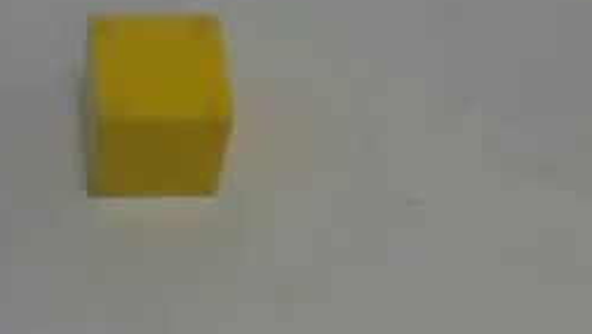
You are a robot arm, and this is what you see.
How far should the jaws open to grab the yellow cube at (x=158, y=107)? Approximately 4.2 centimetres
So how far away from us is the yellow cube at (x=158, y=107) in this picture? Approximately 41.1 centimetres
